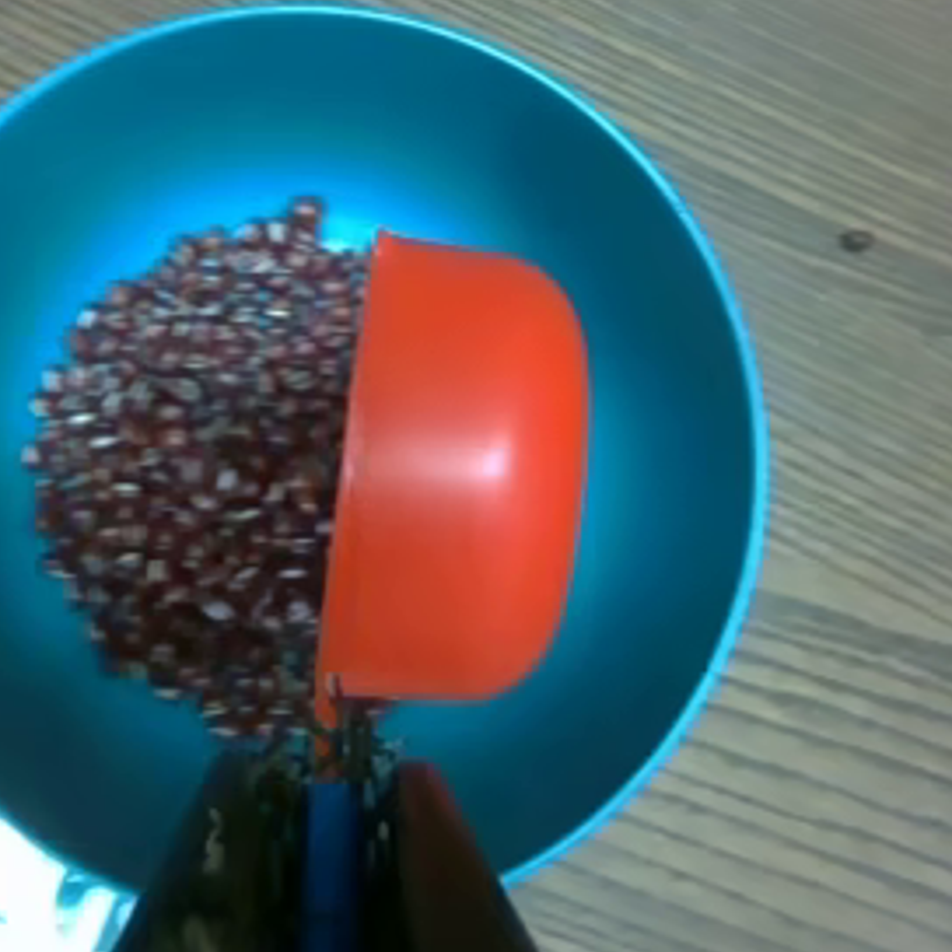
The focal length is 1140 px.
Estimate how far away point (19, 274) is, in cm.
23.9
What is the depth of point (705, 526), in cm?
22.2
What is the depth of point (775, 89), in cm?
33.3
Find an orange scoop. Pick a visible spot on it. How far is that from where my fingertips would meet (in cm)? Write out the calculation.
Where the fingertips would meet: pixel (359, 818), depth ≈ 9.5 cm
Orange scoop: pixel (467, 400), depth ≈ 13.3 cm
Forward = object depth - fingertip depth = 13.3 - 9.5 = 3.8 cm
Right of the fingertips ≈ 1.2 cm
Down from the fingertips ≈ -3.5 cm
Total distance = sqrt(forward^2 + right^2 + down^2) = sqrt(3.8^2 + 1.2^2 + (-3.5)^2) = 5.3 cm
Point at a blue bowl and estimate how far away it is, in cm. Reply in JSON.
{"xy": [250, 106], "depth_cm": 23.7}
